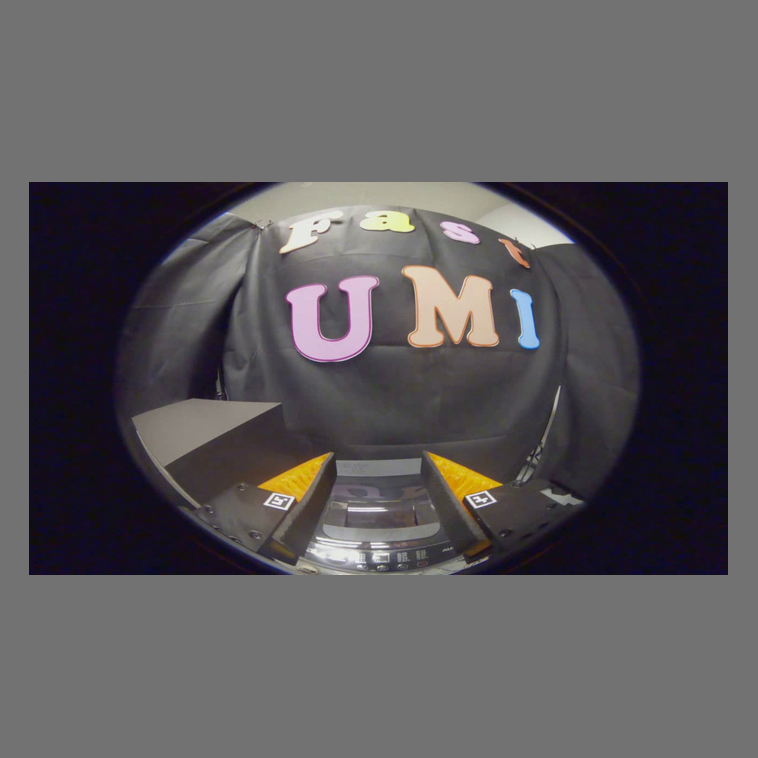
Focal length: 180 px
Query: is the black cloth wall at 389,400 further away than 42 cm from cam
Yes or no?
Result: Yes
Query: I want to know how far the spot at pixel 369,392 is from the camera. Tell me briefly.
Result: The camera is 53.7 cm from the spot at pixel 369,392.
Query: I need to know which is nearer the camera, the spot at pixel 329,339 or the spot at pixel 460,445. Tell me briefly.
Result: The spot at pixel 329,339 is nearer.
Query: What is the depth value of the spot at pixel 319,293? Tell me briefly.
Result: Around 45.3 cm.
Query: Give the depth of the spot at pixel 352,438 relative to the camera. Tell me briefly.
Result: Close to 56.8 cm.
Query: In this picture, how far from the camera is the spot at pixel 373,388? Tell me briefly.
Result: About 53.3 cm from the camera.
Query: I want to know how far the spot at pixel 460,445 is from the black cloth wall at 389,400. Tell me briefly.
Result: About 33.5 cm apart.
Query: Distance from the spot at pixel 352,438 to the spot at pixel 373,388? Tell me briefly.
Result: I'd say 21.0 cm.
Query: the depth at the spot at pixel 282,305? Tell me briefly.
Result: About 46.8 cm from the camera.
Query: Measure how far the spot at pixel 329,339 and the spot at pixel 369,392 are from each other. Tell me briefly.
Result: I'd say 22.1 cm.
